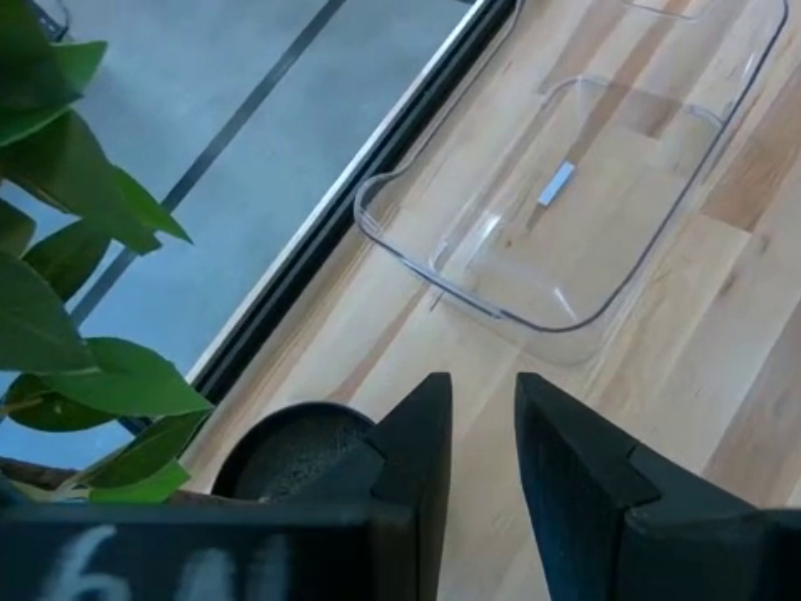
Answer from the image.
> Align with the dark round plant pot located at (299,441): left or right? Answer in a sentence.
For the dark round plant pot, it's left.
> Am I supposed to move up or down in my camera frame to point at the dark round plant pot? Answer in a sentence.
Move down in the image.
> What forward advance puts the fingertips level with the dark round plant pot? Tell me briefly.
Still 16.7 centimetres.
